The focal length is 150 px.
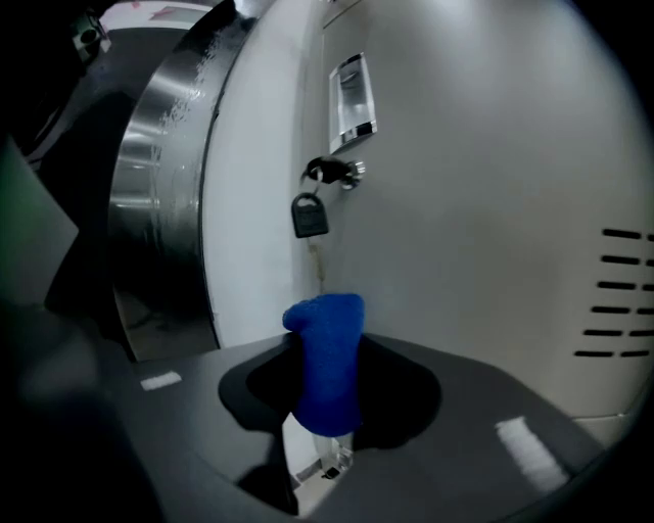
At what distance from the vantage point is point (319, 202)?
0.086m

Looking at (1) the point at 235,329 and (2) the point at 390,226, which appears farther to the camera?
(1) the point at 235,329

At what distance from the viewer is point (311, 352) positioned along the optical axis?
3.05 inches

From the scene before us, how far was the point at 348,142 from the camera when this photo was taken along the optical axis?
99 mm

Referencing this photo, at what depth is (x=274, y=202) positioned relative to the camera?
162 millimetres

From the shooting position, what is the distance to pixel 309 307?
0.300 feet

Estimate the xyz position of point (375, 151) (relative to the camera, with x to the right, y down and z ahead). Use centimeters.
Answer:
(3.0, -6.9, 8.6)

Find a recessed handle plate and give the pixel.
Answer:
(352, 100)

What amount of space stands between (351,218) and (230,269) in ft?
0.430

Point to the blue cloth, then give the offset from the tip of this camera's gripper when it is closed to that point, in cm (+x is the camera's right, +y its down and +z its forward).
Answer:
(325, 358), offset (0.5, -0.1, -3.3)

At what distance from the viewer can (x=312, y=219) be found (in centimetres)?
8.4

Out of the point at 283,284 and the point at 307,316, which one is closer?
the point at 307,316

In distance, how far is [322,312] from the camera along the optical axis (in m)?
0.085

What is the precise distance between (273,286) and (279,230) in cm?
6.4

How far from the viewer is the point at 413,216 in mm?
74

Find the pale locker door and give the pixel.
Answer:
[480, 205]

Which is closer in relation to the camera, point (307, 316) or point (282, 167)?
point (307, 316)

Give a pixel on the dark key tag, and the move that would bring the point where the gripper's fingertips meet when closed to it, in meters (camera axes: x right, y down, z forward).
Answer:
(309,217), offset (-0.004, -0.076, -0.023)

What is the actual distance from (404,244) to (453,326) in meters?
0.050

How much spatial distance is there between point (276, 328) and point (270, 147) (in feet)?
0.708

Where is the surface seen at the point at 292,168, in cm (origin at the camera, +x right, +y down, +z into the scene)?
(-4.1, -10.5, 16.0)
